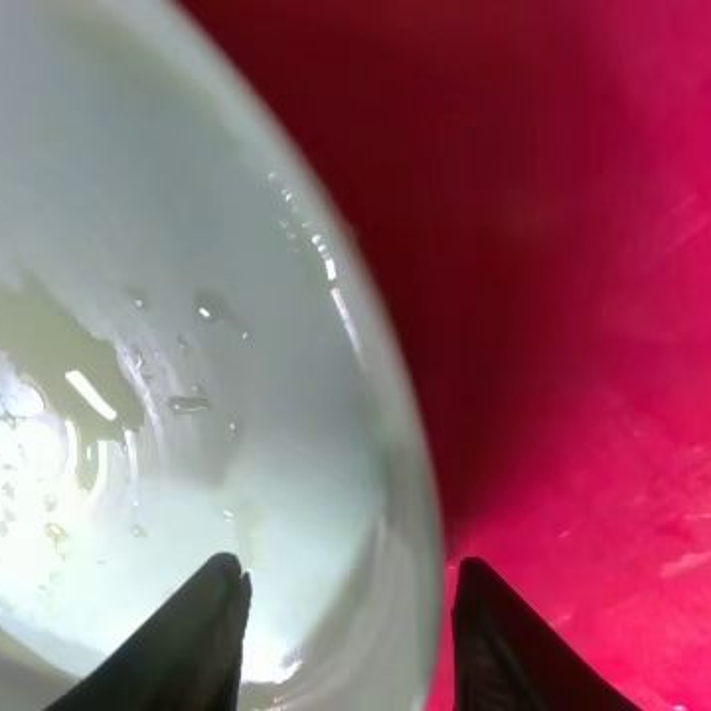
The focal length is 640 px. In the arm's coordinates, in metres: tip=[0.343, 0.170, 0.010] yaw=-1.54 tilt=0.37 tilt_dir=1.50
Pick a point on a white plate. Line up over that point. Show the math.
White plate: at (58, 336)
Spot straight below the gripper: (372, 535)
Gap right in the image ≈ -0.060 m
Gap up in the image ≈ 0.028 m
Image right, in the arm's axes = (cos(yaw), sin(yaw)) = (cos(-1.54), sin(-1.54)) = (0.031, -1.000)
Image up, in the arm's axes = (-sin(yaw), cos(yaw)) = (1.000, 0.031)
Move = gap right × image right + gap up × image up = -0.060 × (0.031, -1.000) + 0.028 × (1.000, 0.031) = (0.026, 0.061) m
Goal = tip + move = (0.343, 0.170) + (0.026, 0.061) = (0.369, 0.231) m
Length of the move = √(0.026² + 0.061²) = 0.066 m
Lined up before moving (within 0.02 m)? 0.066 ≥ 0.02, so no
